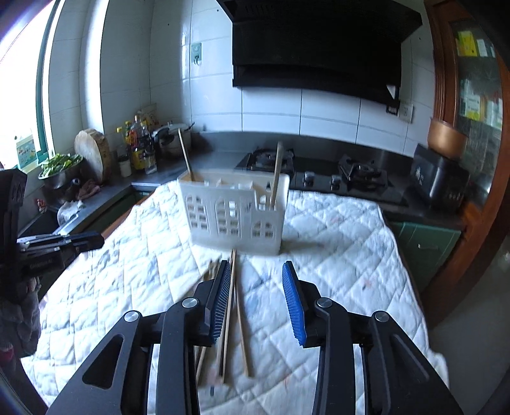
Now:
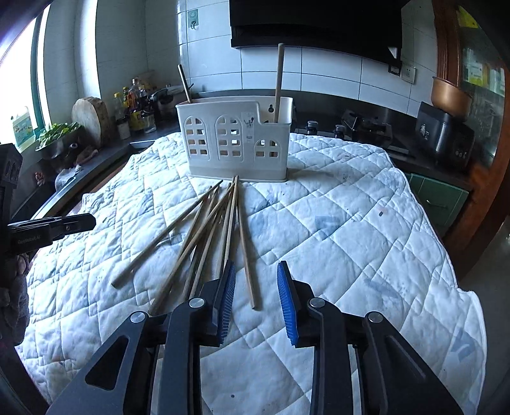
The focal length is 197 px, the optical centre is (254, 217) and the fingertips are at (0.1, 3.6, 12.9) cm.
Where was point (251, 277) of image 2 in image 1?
[246, 351]
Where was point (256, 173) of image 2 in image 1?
[252, 248]
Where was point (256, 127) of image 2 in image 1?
[253, 211]
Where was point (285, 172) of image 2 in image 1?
[279, 246]
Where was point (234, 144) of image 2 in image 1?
[233, 224]
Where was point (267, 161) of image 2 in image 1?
[262, 240]
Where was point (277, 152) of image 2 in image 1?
[272, 233]
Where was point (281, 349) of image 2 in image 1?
[268, 404]
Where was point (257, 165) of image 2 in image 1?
[253, 242]
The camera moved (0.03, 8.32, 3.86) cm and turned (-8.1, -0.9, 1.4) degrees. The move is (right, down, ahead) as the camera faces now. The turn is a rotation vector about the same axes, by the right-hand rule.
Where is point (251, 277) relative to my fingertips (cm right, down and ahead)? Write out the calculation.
Same point in image 1: (246, 351)
Lens distortion: too large to triangulate
Depth ≈ 20.1 cm
Right of the camera ≈ -0.2 cm
Down from the camera ≈ 6.3 cm
From the fingertips = (right, down, depth) - fingertips = (-0.2, 6.3, 20.1) - (0.1, 3.6, 12.9) = (-0.3, 2.7, 7.2) cm
Is that point where the fingertips would close? no
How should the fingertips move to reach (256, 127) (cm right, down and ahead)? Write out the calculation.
Same point in image 1: (253, 211)
Lens distortion: too large to triangulate
Depth ≈ 27.8 cm
Right of the camera ≈ 0.4 cm
Down from the camera ≈ -13.8 cm
From the fingertips = (right, down, depth) - fingertips = (0.4, -13.8, 27.8) - (0.1, 3.6, 12.9) = (0.3, -17.4, 14.9) cm
Is that point where the fingertips would close? no
